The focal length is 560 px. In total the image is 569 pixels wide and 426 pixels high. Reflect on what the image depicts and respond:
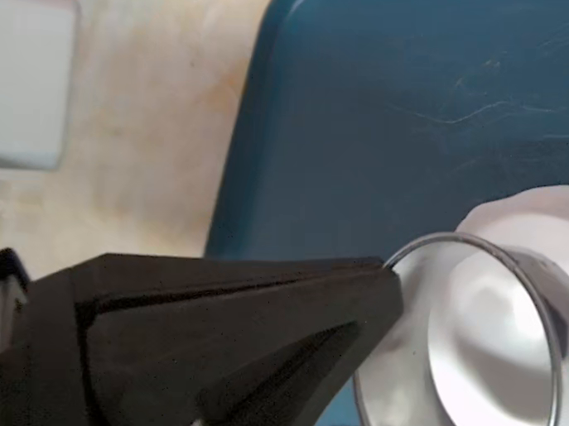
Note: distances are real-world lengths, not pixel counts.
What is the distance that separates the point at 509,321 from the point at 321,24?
0.662 feet

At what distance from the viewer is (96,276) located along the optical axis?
6.40 inches

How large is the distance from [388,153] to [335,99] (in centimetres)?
5.0

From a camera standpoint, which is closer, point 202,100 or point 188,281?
point 188,281

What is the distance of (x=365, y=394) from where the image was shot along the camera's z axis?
180 mm

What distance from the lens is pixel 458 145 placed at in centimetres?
23.0

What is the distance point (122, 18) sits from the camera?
0.51 m

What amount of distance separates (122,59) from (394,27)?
0.29m

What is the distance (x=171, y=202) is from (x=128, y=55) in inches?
5.75

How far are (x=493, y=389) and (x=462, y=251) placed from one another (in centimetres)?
4.2

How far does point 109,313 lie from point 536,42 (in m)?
0.17

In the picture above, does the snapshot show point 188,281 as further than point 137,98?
No

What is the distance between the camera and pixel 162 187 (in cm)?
42.0

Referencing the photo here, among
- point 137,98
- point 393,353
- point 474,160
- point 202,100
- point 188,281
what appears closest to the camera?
point 188,281

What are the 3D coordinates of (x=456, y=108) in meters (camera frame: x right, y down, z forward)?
(0.075, -0.043, 0.233)

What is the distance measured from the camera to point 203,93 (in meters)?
0.40

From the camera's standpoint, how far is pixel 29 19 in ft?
0.35

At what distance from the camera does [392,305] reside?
175 mm

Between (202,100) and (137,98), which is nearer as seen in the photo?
(202,100)

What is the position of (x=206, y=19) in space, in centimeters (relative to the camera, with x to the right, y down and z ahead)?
(-4.9, -12.7, 41.3)

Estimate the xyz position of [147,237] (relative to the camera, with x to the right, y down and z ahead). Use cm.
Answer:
(-8.3, 1.3, 42.3)

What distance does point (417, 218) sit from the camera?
0.796 feet

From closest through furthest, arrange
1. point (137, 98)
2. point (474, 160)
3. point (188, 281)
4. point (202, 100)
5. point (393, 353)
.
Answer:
point (188, 281) < point (393, 353) < point (474, 160) < point (202, 100) < point (137, 98)
